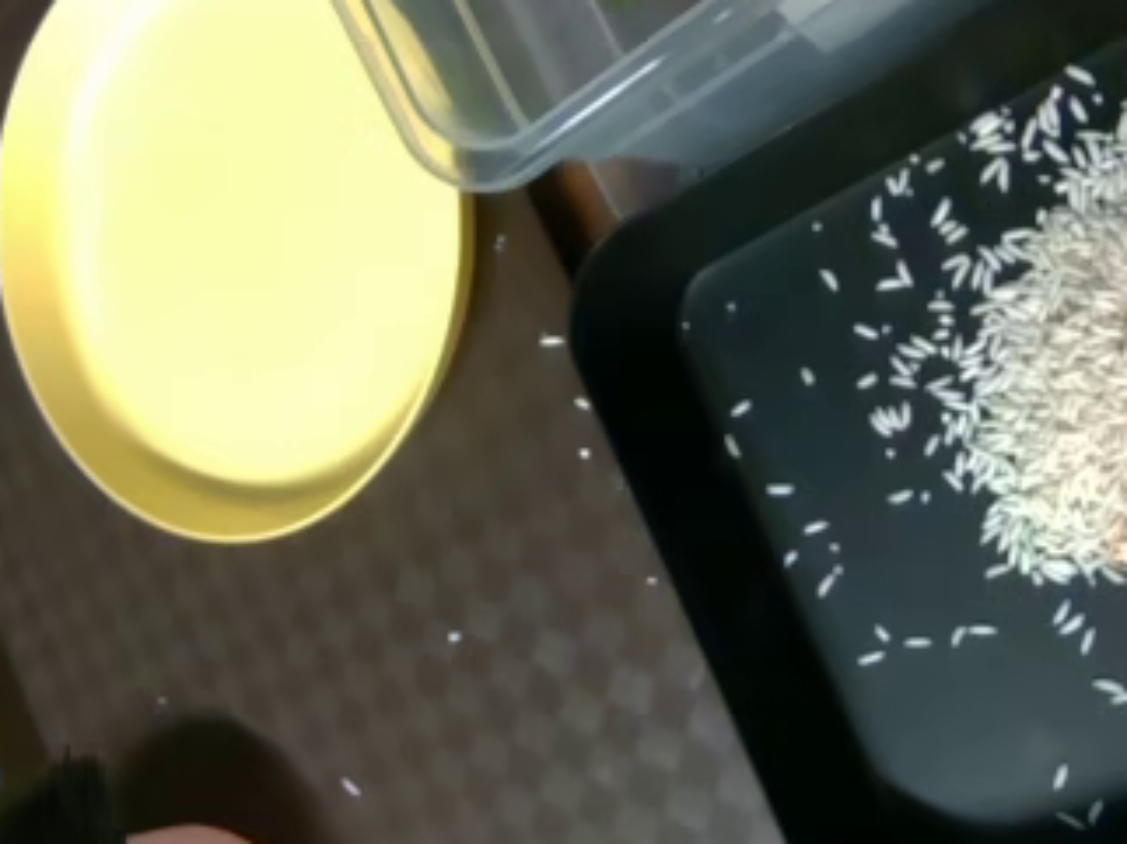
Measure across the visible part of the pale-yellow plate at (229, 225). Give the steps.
Real size ≈ 17.7 cm
Opposite edges: (61, 2), (362, 483)
Size in the image = √((362 - 61)² + (483 - 2)²) = 567 px
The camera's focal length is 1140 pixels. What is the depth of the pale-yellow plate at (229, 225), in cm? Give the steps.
Distance = focal length × real size / size in the image = 1140 × 17.7 / 567 = 35.6 cm
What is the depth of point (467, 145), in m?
0.20
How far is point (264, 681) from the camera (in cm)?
36.8
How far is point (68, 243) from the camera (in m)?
0.37
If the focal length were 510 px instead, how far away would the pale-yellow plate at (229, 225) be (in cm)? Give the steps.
Distance = focal length × real size / size in the image = 510 × 17.7 / 567 = 15.9 cm
